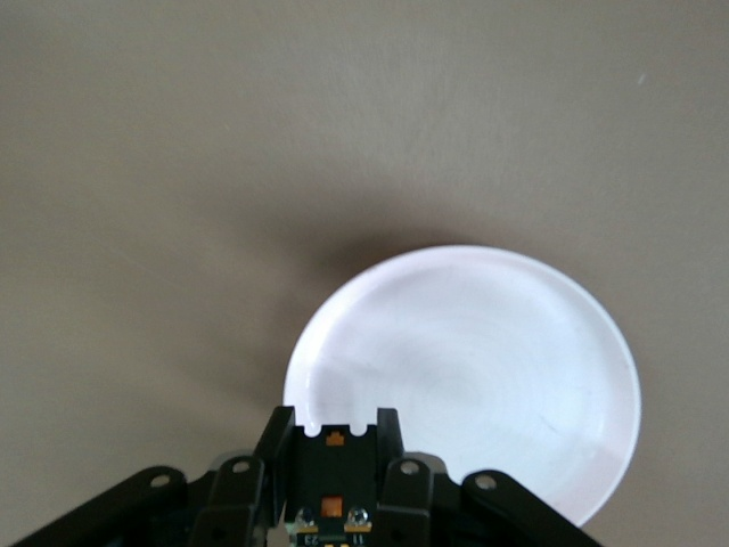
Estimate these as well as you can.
(1) Give the pixel coordinates of a plate.
Solution: [490, 389]
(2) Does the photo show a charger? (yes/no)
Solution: No
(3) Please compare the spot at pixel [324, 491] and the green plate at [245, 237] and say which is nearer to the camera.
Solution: Not in this picture
